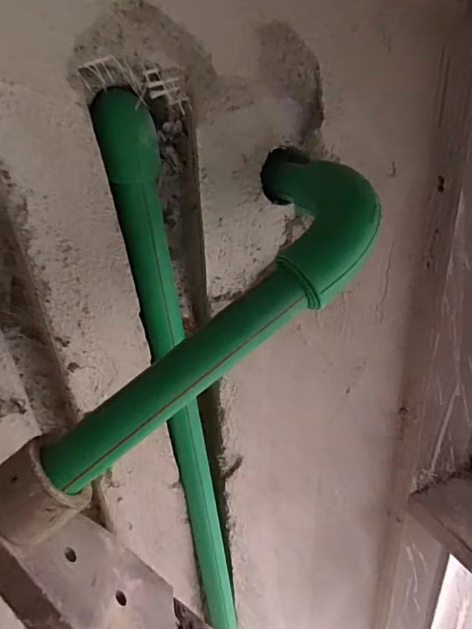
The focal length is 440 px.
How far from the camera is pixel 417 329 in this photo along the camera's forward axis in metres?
0.41

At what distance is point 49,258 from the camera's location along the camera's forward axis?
246mm

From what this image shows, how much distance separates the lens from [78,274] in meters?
0.26

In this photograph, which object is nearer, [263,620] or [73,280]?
[73,280]

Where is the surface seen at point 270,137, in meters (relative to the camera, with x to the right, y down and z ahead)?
(0.023, -0.116, 0.288)

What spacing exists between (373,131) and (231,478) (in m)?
0.31

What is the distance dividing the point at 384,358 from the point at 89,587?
1.012 feet

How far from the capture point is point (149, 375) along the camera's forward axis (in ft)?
0.68

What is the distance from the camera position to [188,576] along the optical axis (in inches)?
16.40

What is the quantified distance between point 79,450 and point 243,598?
0.38 meters

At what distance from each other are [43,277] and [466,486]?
0.47 metres

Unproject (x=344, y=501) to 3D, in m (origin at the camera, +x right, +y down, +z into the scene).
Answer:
(0.124, 0.212, 0.499)

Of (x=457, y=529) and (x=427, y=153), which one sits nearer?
(x=427, y=153)

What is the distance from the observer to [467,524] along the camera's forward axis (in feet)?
1.46

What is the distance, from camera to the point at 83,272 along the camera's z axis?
0.26 m

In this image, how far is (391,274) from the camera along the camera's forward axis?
0.38 meters

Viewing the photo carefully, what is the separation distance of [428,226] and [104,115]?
26.5cm

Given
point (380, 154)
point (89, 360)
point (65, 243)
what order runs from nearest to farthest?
1. point (65, 243)
2. point (89, 360)
3. point (380, 154)

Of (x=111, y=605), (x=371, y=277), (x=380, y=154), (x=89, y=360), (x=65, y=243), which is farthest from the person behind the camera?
(x=371, y=277)

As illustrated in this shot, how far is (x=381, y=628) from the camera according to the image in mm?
626

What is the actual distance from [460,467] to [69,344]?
0.44 meters

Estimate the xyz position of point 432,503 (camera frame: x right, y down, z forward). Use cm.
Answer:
(21.4, 20.5, 47.7)

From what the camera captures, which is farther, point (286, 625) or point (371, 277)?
point (286, 625)
